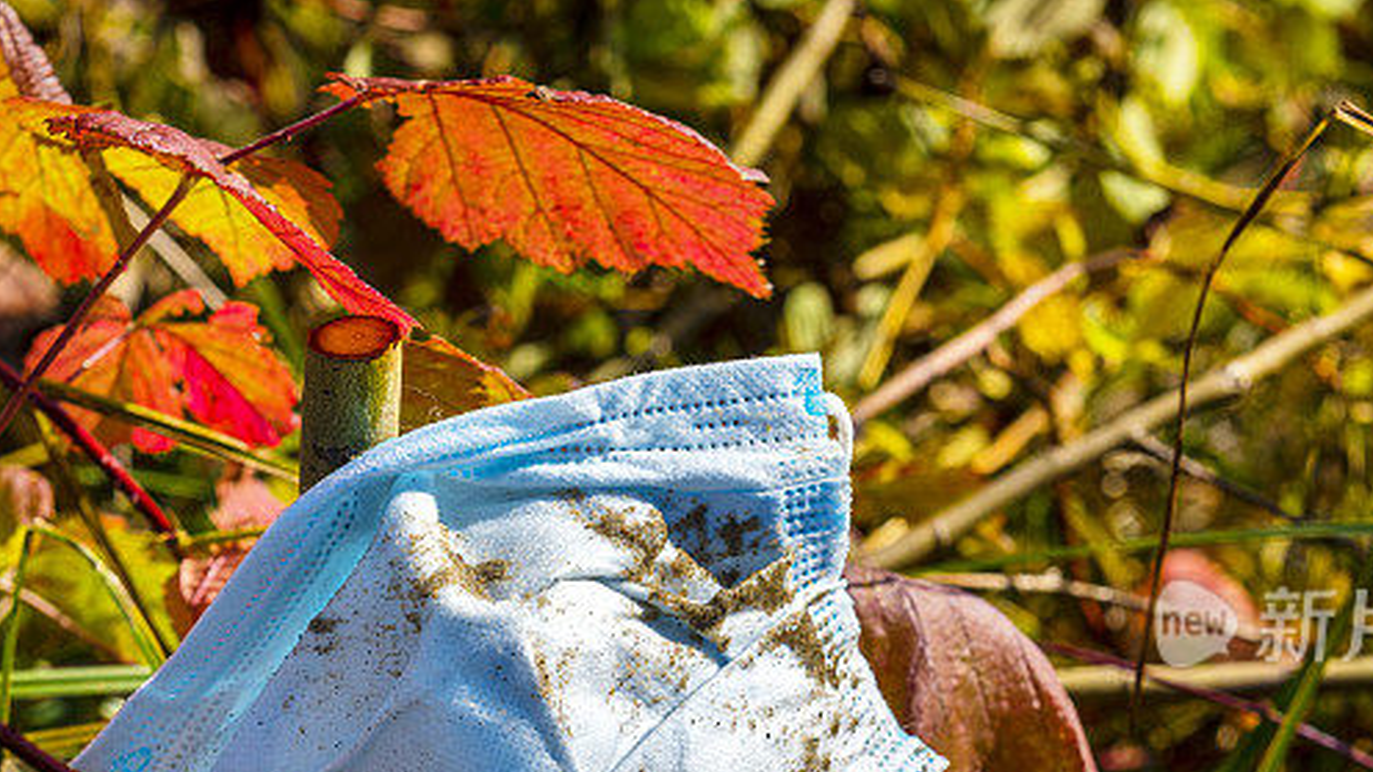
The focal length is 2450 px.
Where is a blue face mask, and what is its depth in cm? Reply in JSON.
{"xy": [535, 715], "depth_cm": 51.0}
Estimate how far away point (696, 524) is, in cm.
55.5
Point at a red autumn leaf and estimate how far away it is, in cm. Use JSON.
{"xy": [568, 178], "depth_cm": 57.9}
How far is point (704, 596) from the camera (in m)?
0.549
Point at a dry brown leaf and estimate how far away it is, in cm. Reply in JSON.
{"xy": [967, 726], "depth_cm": 63.1}
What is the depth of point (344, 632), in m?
0.512
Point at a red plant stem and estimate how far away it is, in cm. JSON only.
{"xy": [56, 350], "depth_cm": 53.5}
